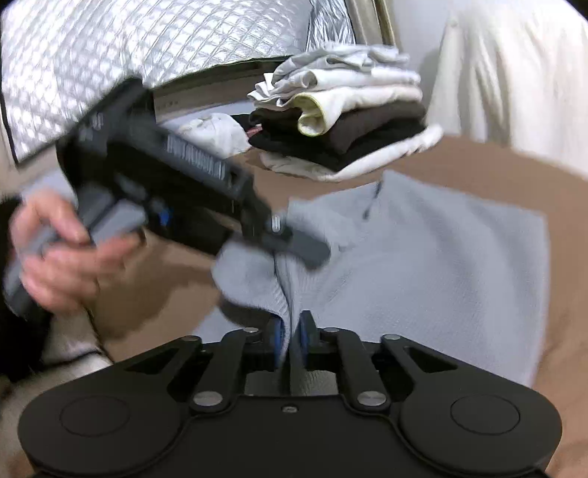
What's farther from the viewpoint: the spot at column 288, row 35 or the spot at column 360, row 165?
the spot at column 288, row 35
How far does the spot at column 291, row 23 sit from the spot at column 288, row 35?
86 millimeters
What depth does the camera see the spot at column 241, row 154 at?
757 millimeters
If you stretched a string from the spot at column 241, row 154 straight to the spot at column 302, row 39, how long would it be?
749 millimeters
